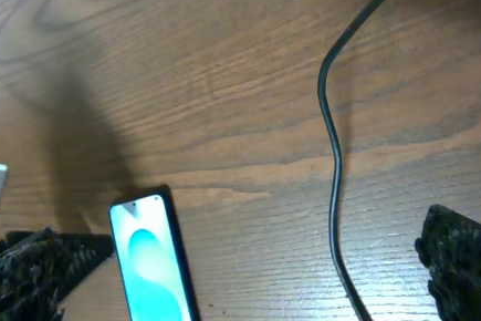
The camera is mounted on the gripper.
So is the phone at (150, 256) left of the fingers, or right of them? Left
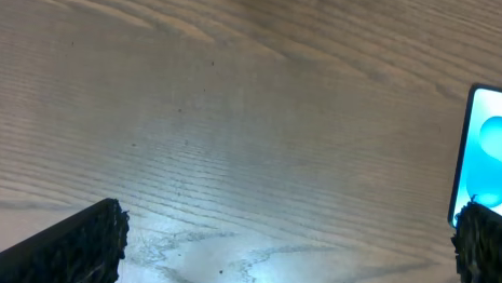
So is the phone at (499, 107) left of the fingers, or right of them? Right
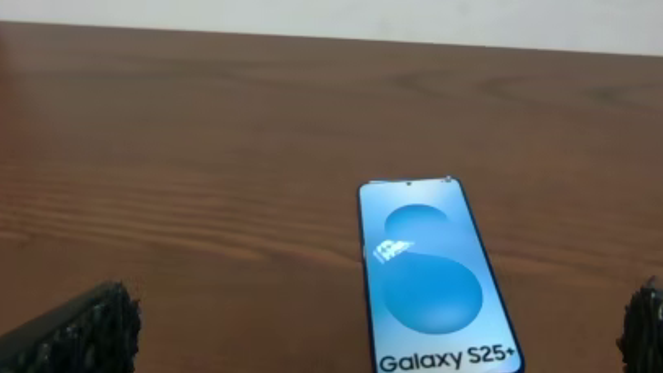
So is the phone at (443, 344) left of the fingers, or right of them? Right
